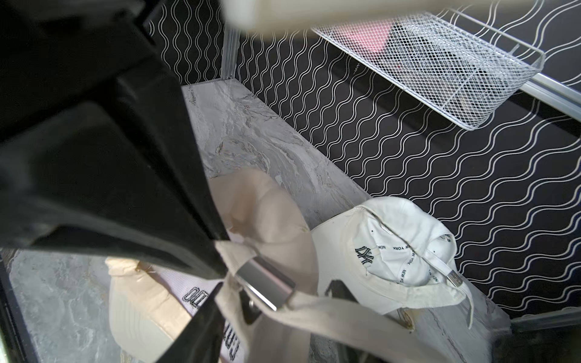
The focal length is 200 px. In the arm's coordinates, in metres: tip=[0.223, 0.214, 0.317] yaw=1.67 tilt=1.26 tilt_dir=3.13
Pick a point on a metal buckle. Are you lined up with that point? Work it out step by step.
Metal buckle: pixel (264, 283)
Where the gripper would land if lowered straight down: (283, 293)
Gap right in the picture ≈ -0.013 m
Gap up in the picture ≈ -0.003 m
Picture right, in the arm's axes = (cos(yaw), sin(yaw)) = (cos(1.67), sin(1.67)) = (-0.099, 0.995)
Picture up, in the arm's axes = (-sin(yaw), cos(yaw)) = (-0.995, -0.099)
Move = gap right * picture right + gap up * picture up = -0.013 * (-0.099, 0.995) + (-0.003) * (-0.995, -0.099) = (0.004, -0.013) m
Goal = tip + move = (0.223, 0.214) + (0.004, -0.013) = (0.227, 0.201) m
Distance to move = sqrt(0.004^2 + (-0.013)^2) = 0.014 m
Lined up (within 0.02 m)? 0.014 < 0.02, so yes
